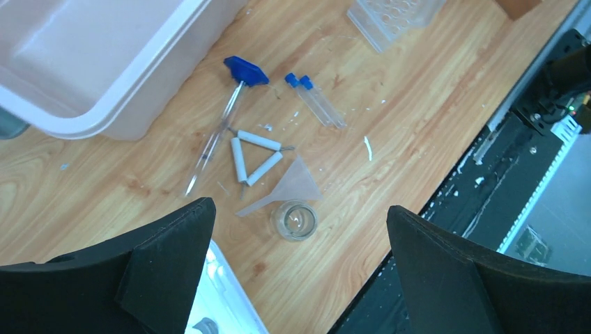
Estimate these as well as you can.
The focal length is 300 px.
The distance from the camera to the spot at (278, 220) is 36 centimeters.
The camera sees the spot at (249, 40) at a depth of 39 centimeters.
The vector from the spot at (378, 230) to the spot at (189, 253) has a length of 31 centimeters.
